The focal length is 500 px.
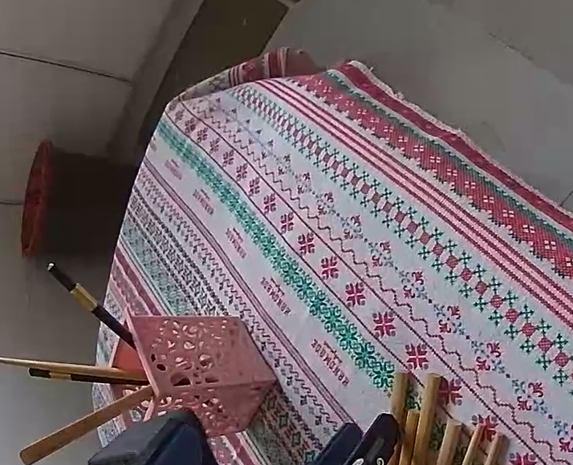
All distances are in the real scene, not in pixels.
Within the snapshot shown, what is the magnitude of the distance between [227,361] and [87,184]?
0.811 meters

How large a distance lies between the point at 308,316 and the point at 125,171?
908mm

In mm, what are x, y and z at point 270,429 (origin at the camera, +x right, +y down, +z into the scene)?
(-17, 147, 355)

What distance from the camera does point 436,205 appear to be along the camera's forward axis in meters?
0.263

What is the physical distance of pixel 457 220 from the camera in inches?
9.88

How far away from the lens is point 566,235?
0.222 metres

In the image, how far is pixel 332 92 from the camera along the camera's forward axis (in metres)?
0.354

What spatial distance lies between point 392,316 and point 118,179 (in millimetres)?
950

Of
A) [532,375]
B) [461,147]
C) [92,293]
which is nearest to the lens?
[532,375]

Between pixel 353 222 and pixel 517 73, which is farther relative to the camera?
pixel 517 73

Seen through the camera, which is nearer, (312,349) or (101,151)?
(312,349)

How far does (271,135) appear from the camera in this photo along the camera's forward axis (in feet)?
1.294

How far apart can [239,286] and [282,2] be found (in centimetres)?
67.1

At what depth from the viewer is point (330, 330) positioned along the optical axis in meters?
0.315

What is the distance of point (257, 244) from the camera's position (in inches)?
15.20

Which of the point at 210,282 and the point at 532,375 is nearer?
the point at 532,375

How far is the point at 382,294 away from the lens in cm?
28.5

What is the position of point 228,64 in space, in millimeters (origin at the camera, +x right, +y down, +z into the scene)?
(-130, -344, 978)

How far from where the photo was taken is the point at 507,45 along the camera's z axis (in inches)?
20.11

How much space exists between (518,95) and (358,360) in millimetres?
374

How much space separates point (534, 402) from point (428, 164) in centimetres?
14.6

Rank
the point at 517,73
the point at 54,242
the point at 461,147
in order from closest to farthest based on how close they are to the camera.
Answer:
the point at 461,147 → the point at 517,73 → the point at 54,242

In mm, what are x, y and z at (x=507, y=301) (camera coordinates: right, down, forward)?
(107, 33, 222)
